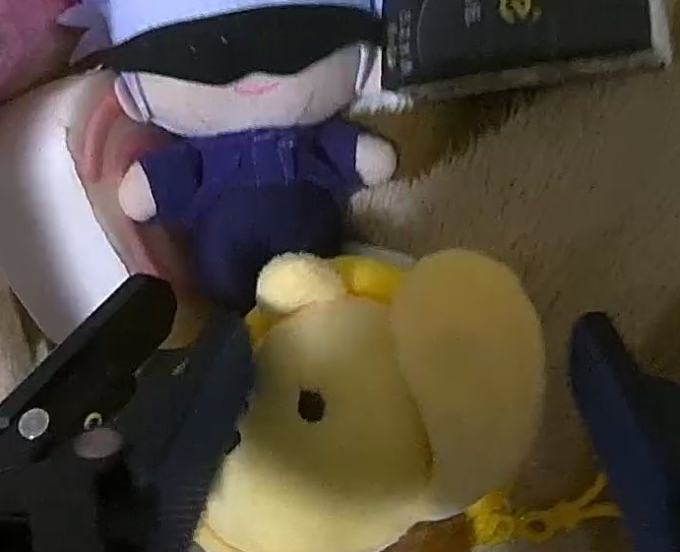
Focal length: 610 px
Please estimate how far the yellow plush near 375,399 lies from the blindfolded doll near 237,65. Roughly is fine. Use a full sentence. The vector from the yellow plush near 375,399 to the blindfolded doll near 237,65 has a length of 77 mm.
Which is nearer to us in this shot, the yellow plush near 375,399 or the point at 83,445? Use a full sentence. Between the yellow plush near 375,399 and the point at 83,445, the lens is nearest to the point at 83,445.
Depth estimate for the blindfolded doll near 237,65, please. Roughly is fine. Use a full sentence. The blindfolded doll near 237,65 is at a depth of 129 mm.
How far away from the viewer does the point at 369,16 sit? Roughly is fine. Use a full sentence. The distance between the lens and the point at 369,16 is 136 mm.
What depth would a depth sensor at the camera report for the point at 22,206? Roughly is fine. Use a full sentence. From the viewpoint of this photo, the point at 22,206 is 139 mm away.
